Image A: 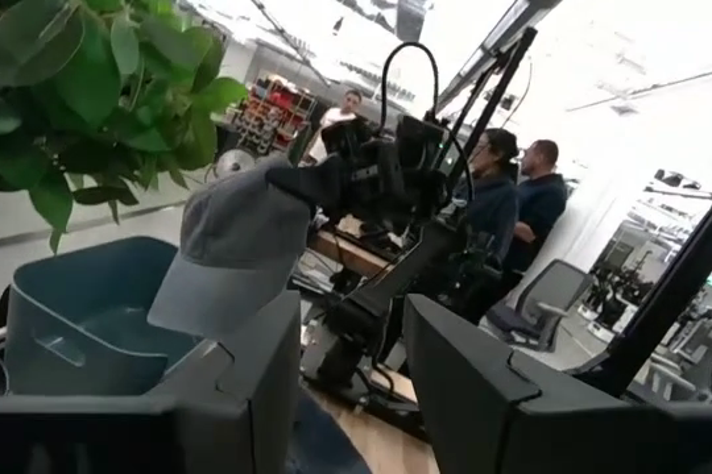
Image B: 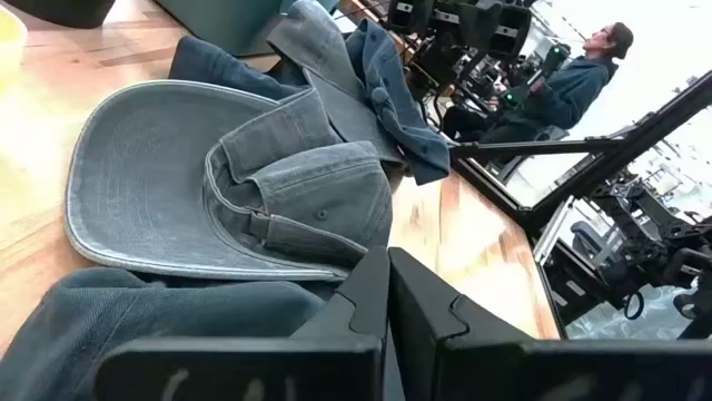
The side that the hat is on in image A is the left.
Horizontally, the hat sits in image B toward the left.
